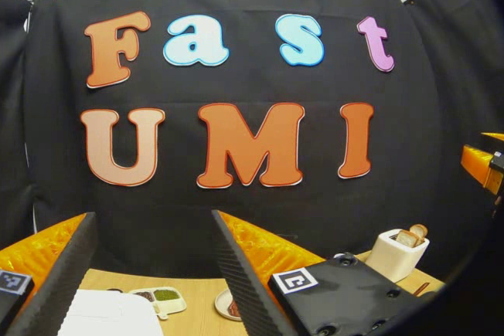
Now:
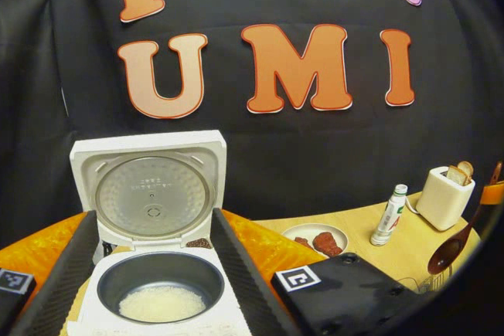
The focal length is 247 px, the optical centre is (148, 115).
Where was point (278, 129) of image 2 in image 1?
[226, 202]
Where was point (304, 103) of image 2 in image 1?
[253, 180]
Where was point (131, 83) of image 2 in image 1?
[90, 149]
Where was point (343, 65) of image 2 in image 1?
[296, 143]
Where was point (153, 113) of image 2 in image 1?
[108, 179]
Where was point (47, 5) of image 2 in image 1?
[21, 56]
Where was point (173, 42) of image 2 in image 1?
[133, 115]
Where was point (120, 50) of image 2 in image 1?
[83, 115]
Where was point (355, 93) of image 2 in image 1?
[306, 169]
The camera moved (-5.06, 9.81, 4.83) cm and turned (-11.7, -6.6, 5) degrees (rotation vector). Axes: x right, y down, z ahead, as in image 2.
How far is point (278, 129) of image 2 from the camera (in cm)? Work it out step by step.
Match in image 1: (226, 202)
Lens distortion: too large to triangulate
Estimated depth ~ 70.4 cm
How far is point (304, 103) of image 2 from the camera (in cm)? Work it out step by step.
Match in image 1: (253, 180)
Lens distortion: too large to triangulate
Estimated depth ~ 65.8 cm
